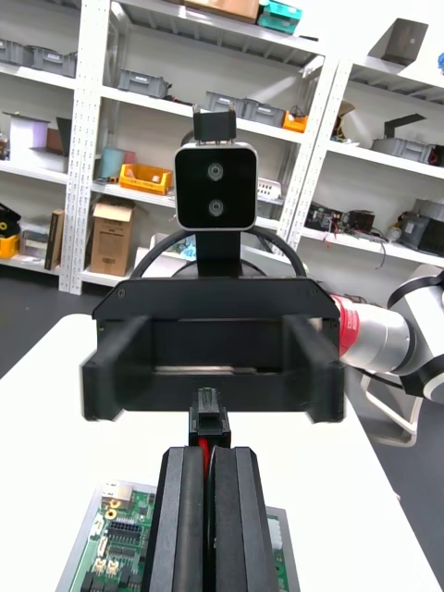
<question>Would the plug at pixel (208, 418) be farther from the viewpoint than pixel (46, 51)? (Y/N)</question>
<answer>N.</answer>
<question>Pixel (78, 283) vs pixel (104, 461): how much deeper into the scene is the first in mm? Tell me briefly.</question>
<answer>From the viewpoint, pixel (78, 283) is farther than pixel (104, 461) by approximately 1927 mm.</answer>
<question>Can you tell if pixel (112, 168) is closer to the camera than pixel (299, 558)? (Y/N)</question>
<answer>N.</answer>
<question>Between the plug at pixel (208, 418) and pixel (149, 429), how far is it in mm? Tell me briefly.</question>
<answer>The segment joining pixel (149, 429) and the plug at pixel (208, 418) has a length of 561 mm.</answer>
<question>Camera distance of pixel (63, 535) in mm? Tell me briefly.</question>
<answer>Measured from the camera, pixel (63, 535) is 438 mm away.</answer>
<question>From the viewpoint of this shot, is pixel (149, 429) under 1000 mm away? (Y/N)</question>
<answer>Y.</answer>
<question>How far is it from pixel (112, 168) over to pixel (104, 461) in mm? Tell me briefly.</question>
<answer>From pixel (112, 168) to pixel (104, 461) it is 2165 mm.</answer>
